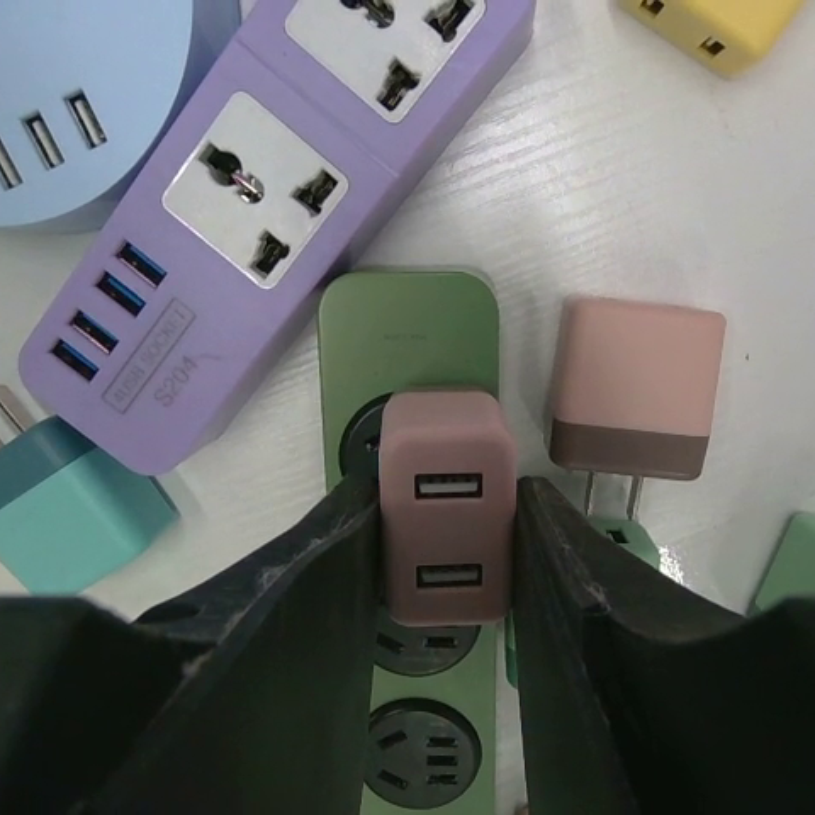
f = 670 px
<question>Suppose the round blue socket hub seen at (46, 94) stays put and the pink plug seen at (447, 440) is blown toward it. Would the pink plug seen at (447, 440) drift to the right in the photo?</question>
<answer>no</answer>
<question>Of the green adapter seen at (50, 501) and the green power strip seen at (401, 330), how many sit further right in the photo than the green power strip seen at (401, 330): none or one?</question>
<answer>none</answer>
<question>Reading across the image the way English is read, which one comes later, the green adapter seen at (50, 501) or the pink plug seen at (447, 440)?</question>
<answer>the pink plug</answer>
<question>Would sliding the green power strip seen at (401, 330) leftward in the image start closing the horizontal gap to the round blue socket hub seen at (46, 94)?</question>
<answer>yes</answer>
